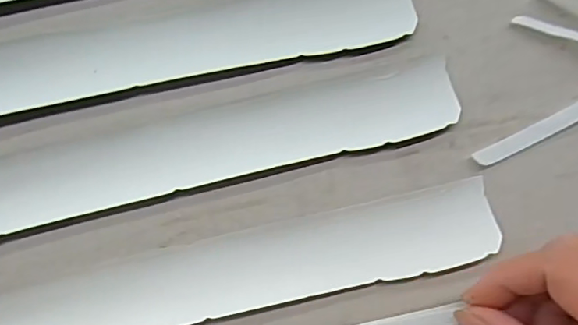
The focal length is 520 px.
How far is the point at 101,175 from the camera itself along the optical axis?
0.703 ft

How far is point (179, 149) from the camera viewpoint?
222mm

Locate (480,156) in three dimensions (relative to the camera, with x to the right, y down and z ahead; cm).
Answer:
(8.1, -0.1, 25.5)

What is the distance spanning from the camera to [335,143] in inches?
9.45

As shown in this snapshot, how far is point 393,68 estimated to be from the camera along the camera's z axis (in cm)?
25.8

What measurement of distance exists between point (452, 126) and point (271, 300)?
0.111m

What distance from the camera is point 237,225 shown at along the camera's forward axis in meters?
0.227

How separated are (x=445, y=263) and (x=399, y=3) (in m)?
0.119

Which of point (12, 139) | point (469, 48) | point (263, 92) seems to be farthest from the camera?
point (469, 48)

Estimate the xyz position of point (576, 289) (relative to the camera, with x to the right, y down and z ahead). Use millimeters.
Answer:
(95, 44, 197)

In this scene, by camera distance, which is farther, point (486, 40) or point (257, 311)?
point (486, 40)

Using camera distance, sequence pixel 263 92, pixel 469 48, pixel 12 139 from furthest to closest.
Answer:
1. pixel 469 48
2. pixel 263 92
3. pixel 12 139

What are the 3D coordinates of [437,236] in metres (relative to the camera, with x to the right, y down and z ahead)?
(0.062, 0.033, 0.243)

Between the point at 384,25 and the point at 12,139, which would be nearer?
the point at 12,139

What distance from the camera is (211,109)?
9.07 inches

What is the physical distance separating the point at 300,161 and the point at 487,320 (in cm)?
9.7

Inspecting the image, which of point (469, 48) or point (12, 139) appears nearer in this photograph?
point (12, 139)

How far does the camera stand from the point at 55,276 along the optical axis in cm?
20.2

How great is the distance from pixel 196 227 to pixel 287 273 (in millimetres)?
44

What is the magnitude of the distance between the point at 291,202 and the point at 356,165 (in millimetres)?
33

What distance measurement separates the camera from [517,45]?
276mm

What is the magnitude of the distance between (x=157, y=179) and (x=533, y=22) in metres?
0.185

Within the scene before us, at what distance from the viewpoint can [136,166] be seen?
21.7cm
